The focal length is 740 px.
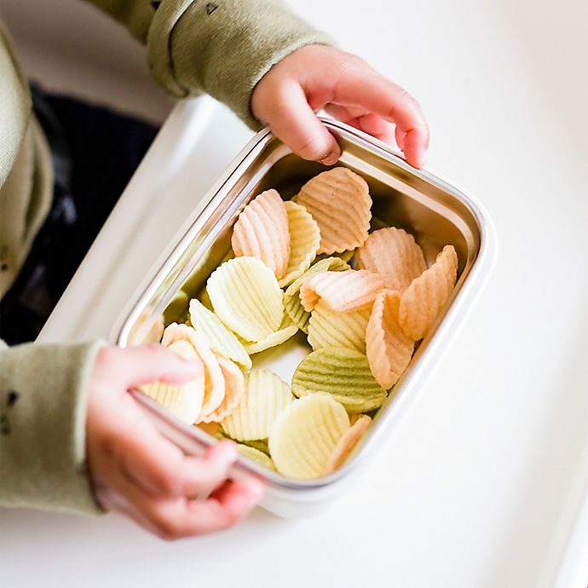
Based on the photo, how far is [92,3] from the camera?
0.60m

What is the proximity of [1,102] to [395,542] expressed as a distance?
0.42 meters

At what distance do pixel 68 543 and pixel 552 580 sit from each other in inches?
11.5

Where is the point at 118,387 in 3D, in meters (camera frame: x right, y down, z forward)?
(-0.09, 0.05, 0.38)

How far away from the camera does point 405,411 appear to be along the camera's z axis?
40 cm

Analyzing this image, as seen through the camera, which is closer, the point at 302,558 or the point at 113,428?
the point at 113,428

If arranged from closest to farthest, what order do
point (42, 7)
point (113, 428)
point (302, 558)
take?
point (113, 428)
point (302, 558)
point (42, 7)

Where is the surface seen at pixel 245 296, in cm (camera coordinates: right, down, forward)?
(-3, 0, 48)

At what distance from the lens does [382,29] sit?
0.63m

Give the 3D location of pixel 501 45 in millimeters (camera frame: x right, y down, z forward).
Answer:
(173, -207, 619)

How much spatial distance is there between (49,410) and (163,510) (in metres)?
0.07

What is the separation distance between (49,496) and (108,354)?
8 centimetres

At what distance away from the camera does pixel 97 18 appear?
0.74 m

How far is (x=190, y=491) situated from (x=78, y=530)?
0.12 meters

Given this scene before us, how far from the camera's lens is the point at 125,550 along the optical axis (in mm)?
443

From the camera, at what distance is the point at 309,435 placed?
17.1 inches

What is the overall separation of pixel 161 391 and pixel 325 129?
0.20 m

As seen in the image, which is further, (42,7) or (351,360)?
(42,7)

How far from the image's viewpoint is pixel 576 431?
486mm

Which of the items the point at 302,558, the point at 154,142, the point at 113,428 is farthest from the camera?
the point at 154,142

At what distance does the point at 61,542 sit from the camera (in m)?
0.44

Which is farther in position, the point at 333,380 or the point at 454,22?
the point at 454,22

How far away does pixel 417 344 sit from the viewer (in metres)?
0.47
